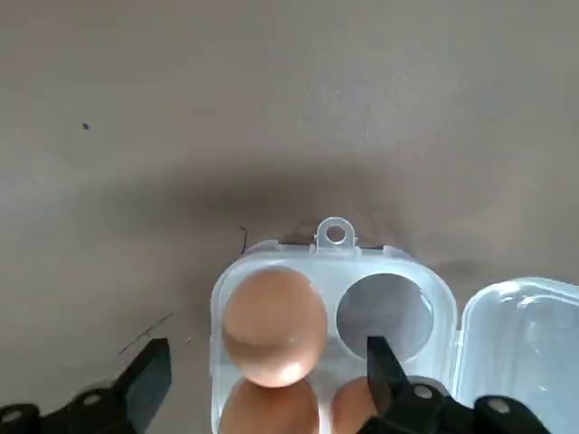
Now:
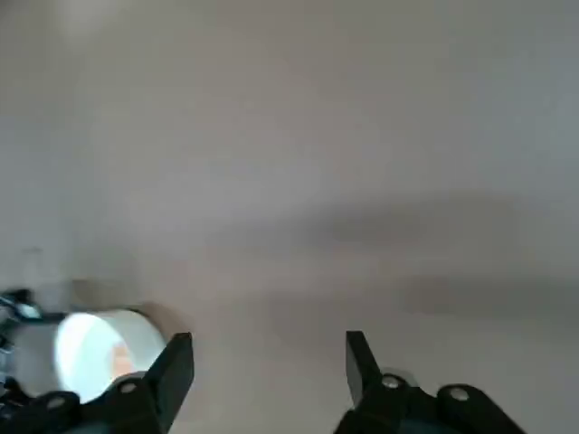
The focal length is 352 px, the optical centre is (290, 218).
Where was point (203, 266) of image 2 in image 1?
out of view
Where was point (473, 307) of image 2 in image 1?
out of view
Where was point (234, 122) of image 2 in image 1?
out of view
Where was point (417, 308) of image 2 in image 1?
out of view
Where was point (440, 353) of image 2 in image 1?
out of view
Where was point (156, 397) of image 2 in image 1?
on the gripper
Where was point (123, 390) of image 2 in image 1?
on the gripper
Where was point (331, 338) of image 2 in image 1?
out of view
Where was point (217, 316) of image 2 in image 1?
out of view
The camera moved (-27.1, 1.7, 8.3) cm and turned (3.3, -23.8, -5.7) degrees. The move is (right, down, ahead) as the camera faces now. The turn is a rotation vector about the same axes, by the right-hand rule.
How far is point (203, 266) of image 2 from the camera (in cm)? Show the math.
Same point in image 1: out of view, so can't triangulate
Estimated depth ~ 29.7 cm
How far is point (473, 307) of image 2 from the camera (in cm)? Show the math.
Same point in image 1: out of view, so can't triangulate
Estimated depth ~ 20.0 cm
